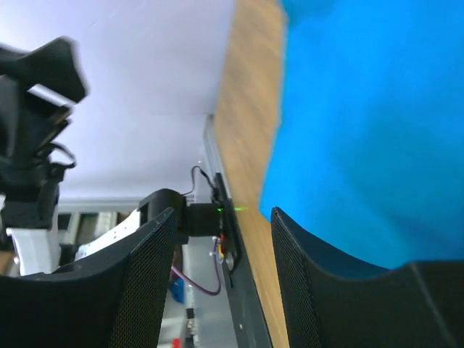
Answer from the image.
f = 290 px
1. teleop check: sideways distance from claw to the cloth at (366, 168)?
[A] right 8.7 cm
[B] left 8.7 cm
[A] right 8.7 cm
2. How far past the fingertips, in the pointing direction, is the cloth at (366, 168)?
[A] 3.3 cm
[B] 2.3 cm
[A] 3.3 cm
